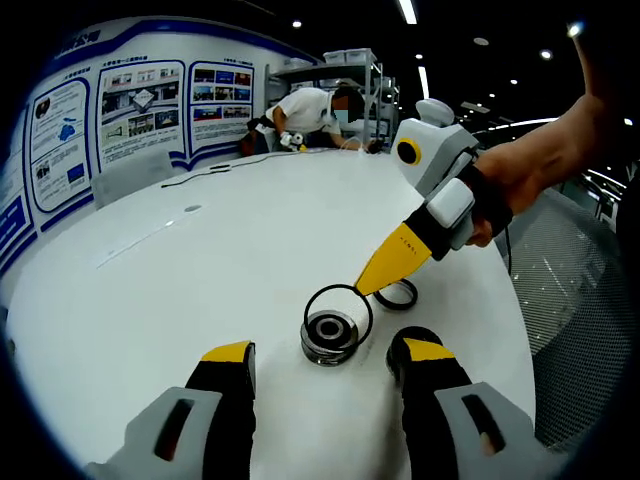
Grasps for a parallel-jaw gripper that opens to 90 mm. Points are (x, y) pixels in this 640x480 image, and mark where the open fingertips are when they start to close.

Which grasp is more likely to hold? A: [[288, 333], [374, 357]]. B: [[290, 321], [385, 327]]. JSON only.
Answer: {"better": "A", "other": "blocked"}

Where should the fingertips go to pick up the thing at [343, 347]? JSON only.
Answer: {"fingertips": [[297, 298], [366, 364]]}

